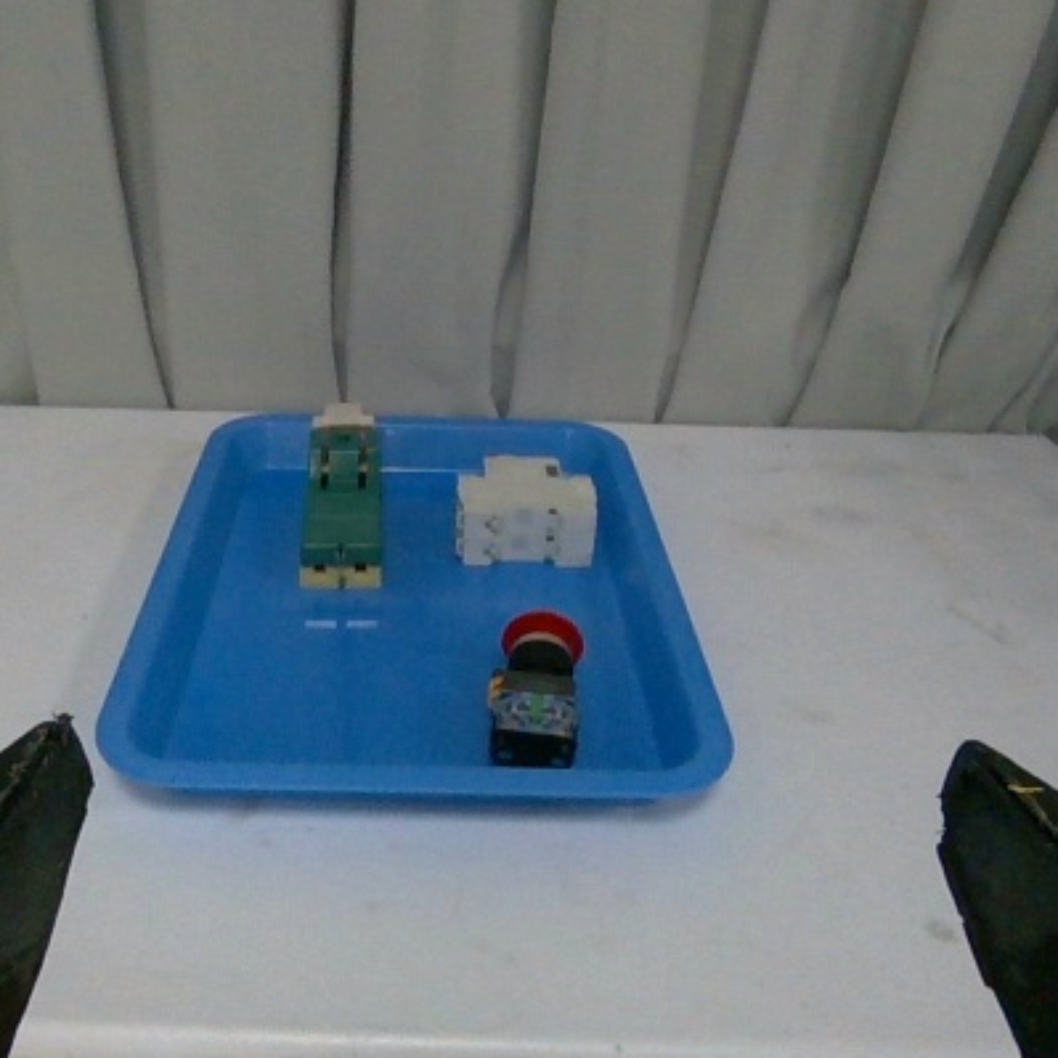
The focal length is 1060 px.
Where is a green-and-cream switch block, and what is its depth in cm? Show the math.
Pixel: (343, 505)
Endpoints: (308, 497), (383, 497)
Apparent span = 383 - 308 = 75 px
True span: about 4.2 cm
Distance from the camera = focal length * true span / apparent span = 1060 * 4.2 / 75 = 59.4 cm
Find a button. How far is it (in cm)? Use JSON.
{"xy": [534, 690], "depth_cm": 45.2}
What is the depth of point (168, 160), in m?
0.646
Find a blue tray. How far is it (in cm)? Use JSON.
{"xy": [245, 706], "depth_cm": 49.4}
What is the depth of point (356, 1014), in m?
0.363
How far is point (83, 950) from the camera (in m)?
0.381
